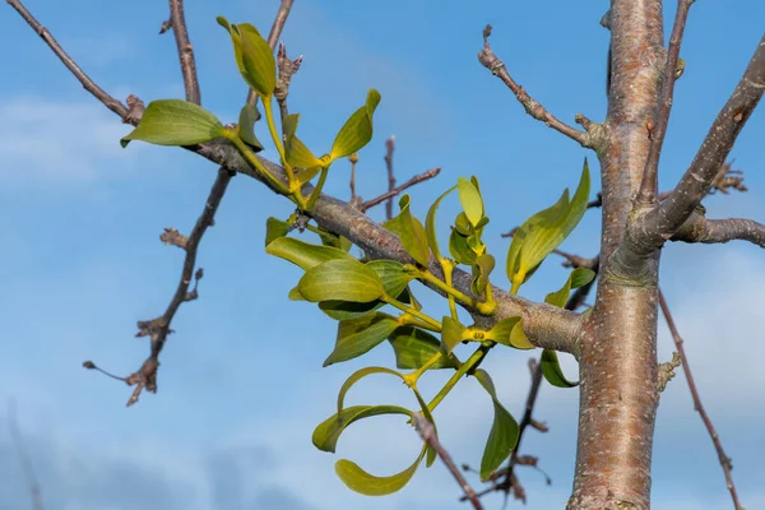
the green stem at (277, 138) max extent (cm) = 3.6
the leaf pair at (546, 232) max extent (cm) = 4.9
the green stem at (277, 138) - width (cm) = 0.3
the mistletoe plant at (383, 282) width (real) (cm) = 19.6
